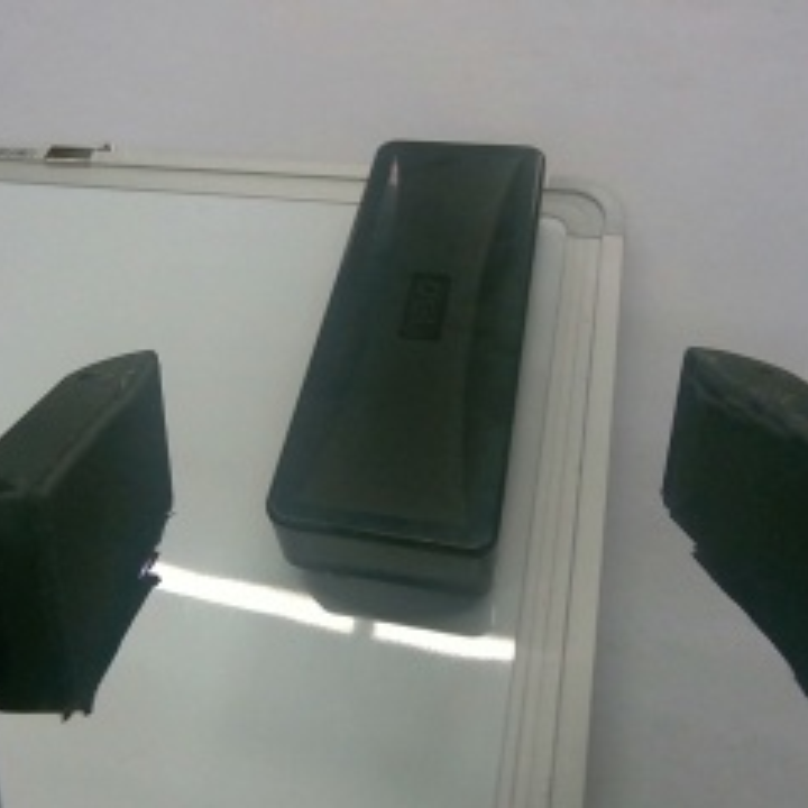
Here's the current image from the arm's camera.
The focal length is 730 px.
* **the black board eraser at (x=388, y=479) width (real) (millimetres):** 47
* **the black board eraser at (x=388, y=479) depth (from camera) (millimetres):** 157
